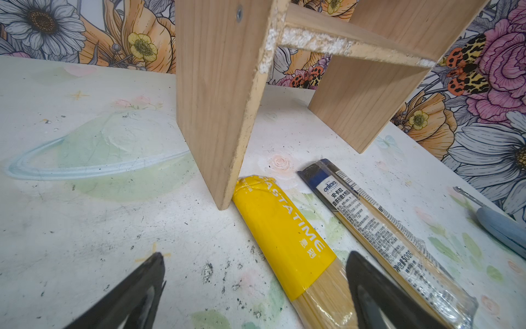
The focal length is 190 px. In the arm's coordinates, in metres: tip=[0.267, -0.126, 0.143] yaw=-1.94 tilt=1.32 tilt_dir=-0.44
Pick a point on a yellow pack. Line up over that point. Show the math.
Yellow pack: pixel (298, 254)
Spot straight below the gripper: (219, 321)
Error right in the image ≈ 0.081 m
Error up in the image ≈ 0.056 m
Image right, in the arm's axes = (cos(yaw), sin(yaw)) = (cos(-1.94), sin(-1.94)) = (-0.361, -0.933)
Image up, in the arm's axes = (-sin(yaw), cos(yaw)) = (0.933, -0.361)
Move = error right * image right + error up * image up = 0.081 * (-0.361, -0.933) + 0.056 * (0.933, -0.361) = (0.023, -0.096) m
Goal = tip + move = (0.267, -0.126) + (0.023, -0.096) = (0.290, -0.222) m
Length of the move = sqrt(0.023^2 + (-0.096)^2) = 0.099 m
Lined up to begin with (within 0.02 m)? 0.099 >= 0.02, so no
